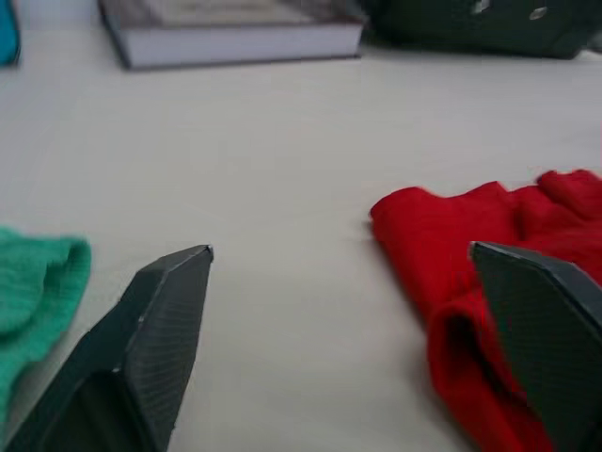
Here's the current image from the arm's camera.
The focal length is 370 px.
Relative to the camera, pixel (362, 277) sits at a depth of 7 inches.
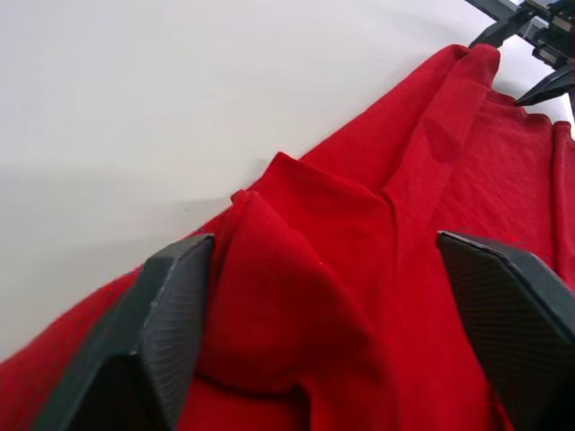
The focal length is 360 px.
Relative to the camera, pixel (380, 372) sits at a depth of 4 inches.
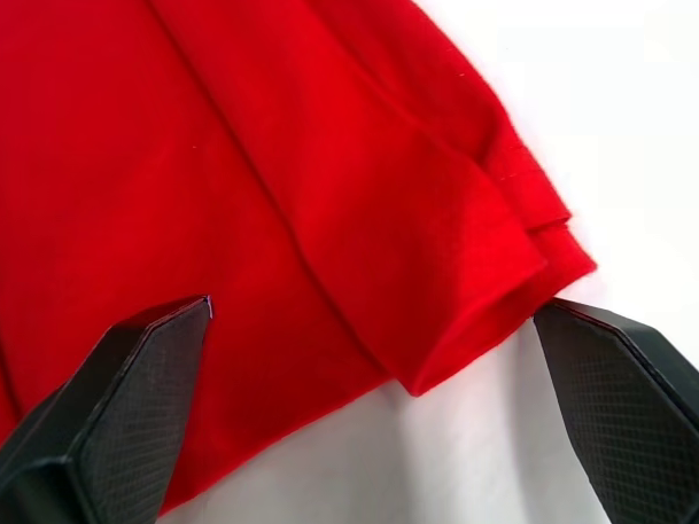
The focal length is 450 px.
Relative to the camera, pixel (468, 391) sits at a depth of 4 inches.
